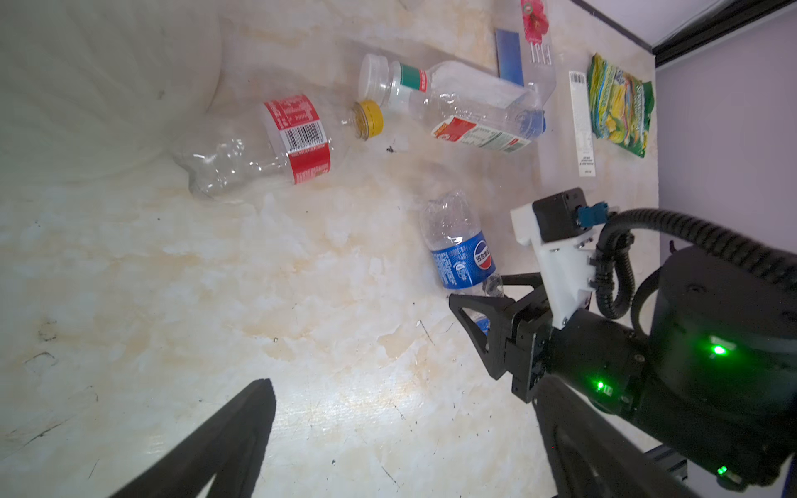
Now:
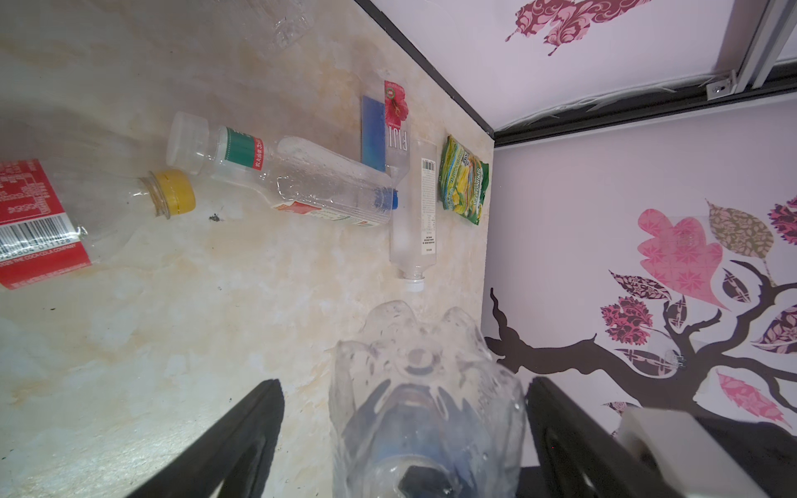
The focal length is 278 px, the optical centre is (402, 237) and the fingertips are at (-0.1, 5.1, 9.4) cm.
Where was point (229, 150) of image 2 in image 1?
[402, 81]
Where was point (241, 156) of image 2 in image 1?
[411, 83]
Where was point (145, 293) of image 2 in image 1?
[353, 206]
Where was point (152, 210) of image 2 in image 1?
[356, 133]
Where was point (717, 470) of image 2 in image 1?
out of view
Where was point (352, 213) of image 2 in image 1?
[503, 130]
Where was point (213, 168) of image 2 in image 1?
[390, 99]
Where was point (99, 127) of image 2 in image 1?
[316, 84]
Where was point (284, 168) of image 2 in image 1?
[443, 90]
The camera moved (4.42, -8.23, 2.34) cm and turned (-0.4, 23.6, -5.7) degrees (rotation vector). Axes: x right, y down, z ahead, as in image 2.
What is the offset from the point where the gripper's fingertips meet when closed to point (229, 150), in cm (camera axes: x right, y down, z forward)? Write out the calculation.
Match in image 1: (402, 81)
Lens distortion: small
With the camera's turn undone = (402, 81) rotated by (0.4, -23.6, 5.7) degrees = (298, 61)
Parallax in y = 61 − 150 = -89 px
Pixels from centre = 61 − 237 = -176 px
Depth = (focal length × move down − pixels from centre × move ahead) / parallax = (278 × (-8.23) − (-176) × 2.34) / (-89) = (-2287.94 − (-411.84)) / (-89) = -1876.1 / (-89) = 21.1 cm
Right of the camera ≈ -13.2 cm
Down from the camera ≈ -6.1 cm
Offset = (right, down, depth) − fingertips = (-13.2, -6.1, 21.1) − (-0.1, 5.1, 9.4) = (-13.1, -11.2, 11.7) cm
Between the fingers? no
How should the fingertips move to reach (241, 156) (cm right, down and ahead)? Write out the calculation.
Match in image 1: (411, 83)
Lens distortion: small
With the camera's turn undone = (411, 83) rotated by (0.4, -23.6, 5.7) degrees = (308, 66)
Parallax in y = 66 − 156 = -90 px
Pixels from centre = 66 − 237 = -171 px
Depth = (focal length × move down − pixels from centre × move ahead) / parallax = (278 × (-8.23) − (-171) × 2.34) / (-90) = (-2287.94 − (-400.14)) / (-90) = -1887.8 / (-90) = 21.0 cm
Right of the camera ≈ -12.2 cm
Down from the camera ≈ -5.7 cm
Offset = (right, down, depth) − fingertips = (-12.2, -5.7, 21.0) − (-0.1, 5.1, 9.4) = (-12.1, -10.8, 11.6) cm
Between the fingers? no
